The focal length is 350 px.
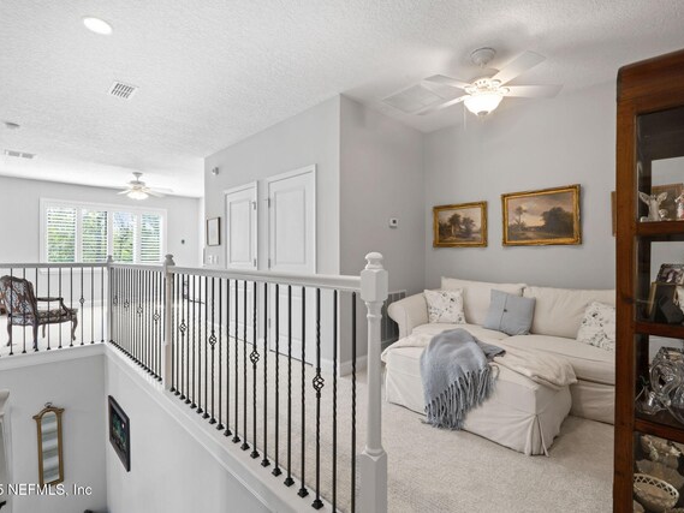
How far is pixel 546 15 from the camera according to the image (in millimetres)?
2355

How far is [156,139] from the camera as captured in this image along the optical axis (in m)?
4.86

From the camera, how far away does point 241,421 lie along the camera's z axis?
2.45 meters

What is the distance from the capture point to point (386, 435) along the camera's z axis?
7.63ft

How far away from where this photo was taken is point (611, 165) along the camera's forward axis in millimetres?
3265

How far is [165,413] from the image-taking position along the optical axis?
2882 millimetres

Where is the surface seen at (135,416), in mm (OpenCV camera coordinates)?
(-2104, 1628, 3528)

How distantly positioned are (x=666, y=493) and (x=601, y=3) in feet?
9.07

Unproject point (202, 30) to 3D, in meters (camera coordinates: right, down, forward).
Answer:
(-1.01, -1.64, 2.51)

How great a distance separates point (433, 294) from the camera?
13.0 feet

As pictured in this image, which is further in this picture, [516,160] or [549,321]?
[516,160]

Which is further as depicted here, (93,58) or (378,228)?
(378,228)

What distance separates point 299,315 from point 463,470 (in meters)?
2.40

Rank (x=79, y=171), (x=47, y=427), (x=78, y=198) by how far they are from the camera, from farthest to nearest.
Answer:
1. (x=78, y=198)
2. (x=79, y=171)
3. (x=47, y=427)

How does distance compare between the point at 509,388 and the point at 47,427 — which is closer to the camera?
the point at 509,388

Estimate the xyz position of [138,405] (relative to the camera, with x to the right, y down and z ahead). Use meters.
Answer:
(-2.01, 1.48, 3.43)

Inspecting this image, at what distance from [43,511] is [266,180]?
525 centimetres

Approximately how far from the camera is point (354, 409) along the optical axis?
4.99ft

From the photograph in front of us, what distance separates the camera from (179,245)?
9.24 meters

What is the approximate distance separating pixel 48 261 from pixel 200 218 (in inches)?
137

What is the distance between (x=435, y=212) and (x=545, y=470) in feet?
10.4

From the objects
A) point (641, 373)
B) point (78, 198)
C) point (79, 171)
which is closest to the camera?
point (641, 373)

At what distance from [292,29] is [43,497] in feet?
20.8
